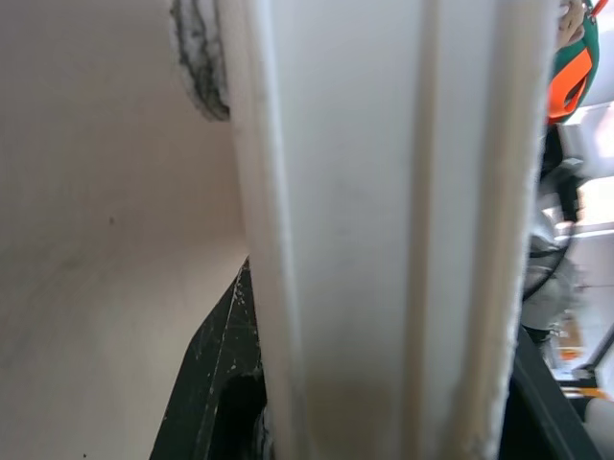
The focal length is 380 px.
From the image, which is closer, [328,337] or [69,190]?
[328,337]

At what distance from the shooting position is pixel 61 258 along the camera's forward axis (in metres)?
0.109

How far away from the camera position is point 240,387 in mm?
62

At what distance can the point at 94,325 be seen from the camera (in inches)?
4.50

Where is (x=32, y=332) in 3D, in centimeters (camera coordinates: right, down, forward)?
(-7.2, 2.6, 9.8)

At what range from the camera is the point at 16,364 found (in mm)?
93

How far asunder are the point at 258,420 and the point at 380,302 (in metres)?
0.029

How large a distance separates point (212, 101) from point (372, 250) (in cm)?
3.5

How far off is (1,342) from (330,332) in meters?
0.086

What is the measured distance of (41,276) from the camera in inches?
4.03

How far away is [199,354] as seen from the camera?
65mm

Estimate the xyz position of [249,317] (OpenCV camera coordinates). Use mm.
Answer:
(-10, 16, 69)

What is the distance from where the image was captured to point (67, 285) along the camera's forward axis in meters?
0.109

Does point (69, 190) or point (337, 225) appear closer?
point (337, 225)

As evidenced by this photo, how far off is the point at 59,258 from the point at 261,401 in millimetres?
81

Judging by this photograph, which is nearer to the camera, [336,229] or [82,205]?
[336,229]

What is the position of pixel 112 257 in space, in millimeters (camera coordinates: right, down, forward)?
(-65, 9, 125)

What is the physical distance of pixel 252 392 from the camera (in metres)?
0.062

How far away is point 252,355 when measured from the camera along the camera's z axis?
63mm

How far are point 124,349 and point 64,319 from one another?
23 millimetres

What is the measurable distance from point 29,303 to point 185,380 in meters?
0.065
